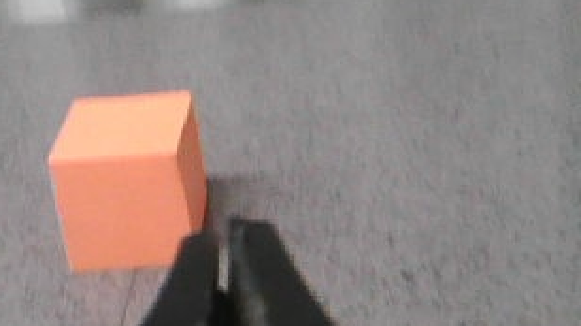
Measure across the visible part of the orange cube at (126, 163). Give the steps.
Actual span ≈ 8.5 cm
Endpoints: (120, 96), (136, 268)
Apparent span = √((136 - 120)² + (268 - 96)²) = 173 px
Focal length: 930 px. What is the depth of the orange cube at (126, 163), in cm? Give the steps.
Distance from the camera = focal length · actual span / apparent span = 930 · 8.5 / 173 = 45.7 cm
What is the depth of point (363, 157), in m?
0.504
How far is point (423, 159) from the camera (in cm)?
49.4
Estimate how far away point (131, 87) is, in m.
0.622
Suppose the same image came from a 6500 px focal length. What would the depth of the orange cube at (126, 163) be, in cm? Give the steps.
Distance from the camera = focal length · actual span / apparent span = 6500 · 8.5 / 173 = 319.4 cm
